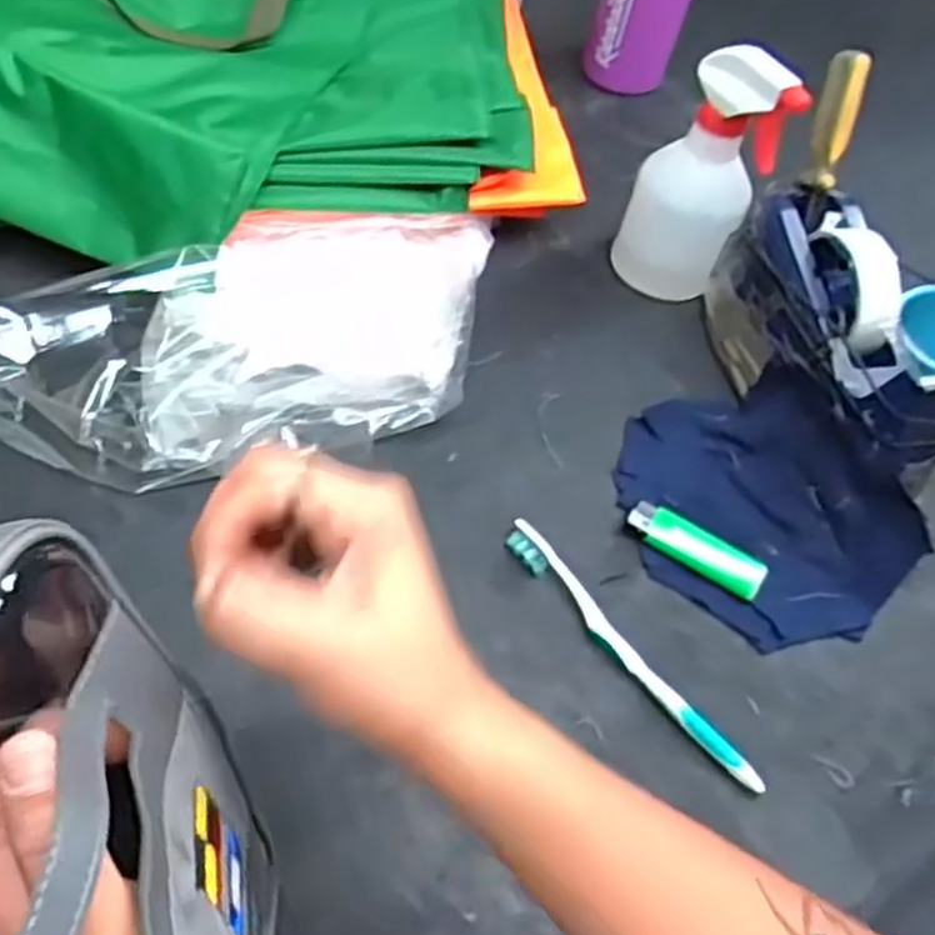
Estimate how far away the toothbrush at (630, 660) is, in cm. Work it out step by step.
Opposite edges: (511, 528), (758, 795)
Real size parallel to the image plane ≈ 19.7 cm
Size in pixels = √((758 - 511)² + (795 - 528)²) = 364 px
Focal length ≈ 930 px
Depth = focal length × real size / size in pixels = 930 × 19.7 / 364 = 50.3 cm
